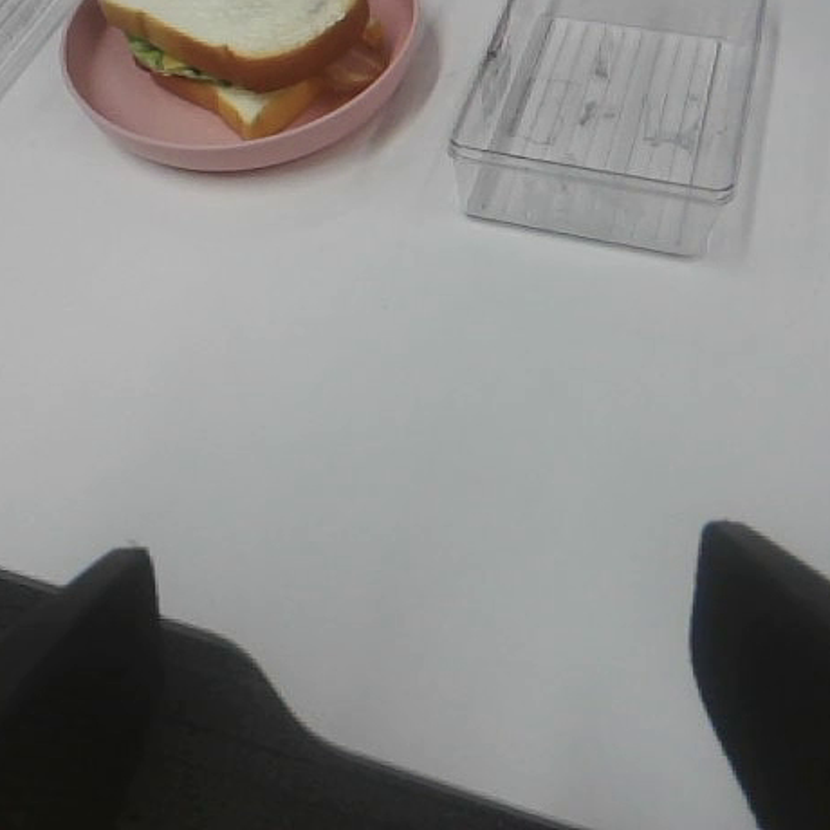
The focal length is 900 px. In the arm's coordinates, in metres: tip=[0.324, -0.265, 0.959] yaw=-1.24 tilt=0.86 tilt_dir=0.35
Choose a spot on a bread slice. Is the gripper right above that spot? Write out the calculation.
Bread slice: pixel (255, 26)
Where the gripper would land: (409, 759)
Gap right in the image ≈ -0.079 m
Gap up in the image ≈ 0.352 m
Image right, in the arm's axes = (cos(yaw), sin(yaw)) = (cos(-1.24), sin(-1.24)) = (0.325, -0.946)
Image up, in the arm's axes = (-sin(yaw), cos(yaw)) = (0.946, 0.325)
Move = gap right * image right + gap up * image up = -0.079 * (0.325, -0.946) + 0.352 * (0.946, 0.325) = (0.307, 0.189) m
Goal = tip + move = (0.324, -0.265) + (0.307, 0.189) = (0.631, -0.076) m
Distance to move = sqrt(0.307^2 + 0.189^2) = 0.361 m
Lined up (within 0.02 m)? 0.361 >= 0.02, so no
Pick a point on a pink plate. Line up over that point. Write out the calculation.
Pink plate: pixel (154, 125)
Where the gripper would land: (409, 759)
Gap right in the image ≈ -0.140 m
Gap up in the image ≈ 0.326 m
Image right, in the arm's axes = (cos(yaw), sin(yaw)) = (cos(-1.24), sin(-1.24)) = (0.325, -0.946)
Image up, in the arm's axes = (-sin(yaw), cos(yaw)) = (0.946, 0.325)
Move = gap right * image right + gap up * image up = -0.140 * (0.325, -0.946) + 0.326 * (0.946, 0.325) = (0.263, 0.238) m
Goal = tip + move = (0.324, -0.265) + (0.263, 0.238) = (0.587, -0.027) m
Distance to move = sqrt(0.263^2 + 0.238^2) = 0.355 m
Lined up to begin with (within 0.02 m)? 0.355 >= 0.02, so no
